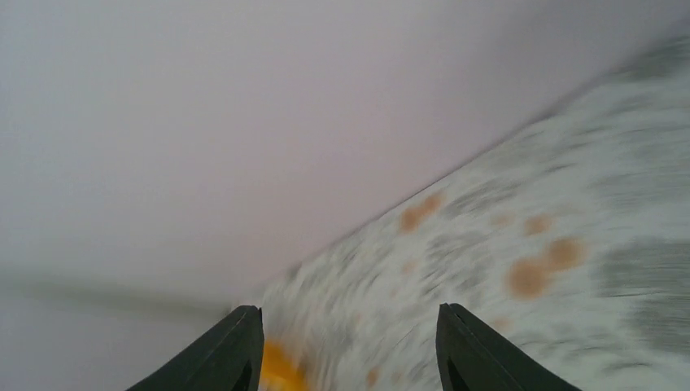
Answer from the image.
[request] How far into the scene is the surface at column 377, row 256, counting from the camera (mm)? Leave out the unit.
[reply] 510
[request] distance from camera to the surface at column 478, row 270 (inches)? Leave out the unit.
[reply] 14.9
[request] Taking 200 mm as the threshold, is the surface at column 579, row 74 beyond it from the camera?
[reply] yes
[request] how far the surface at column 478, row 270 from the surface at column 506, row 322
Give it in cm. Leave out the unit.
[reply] 6.0
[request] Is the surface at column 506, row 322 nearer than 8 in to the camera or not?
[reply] no
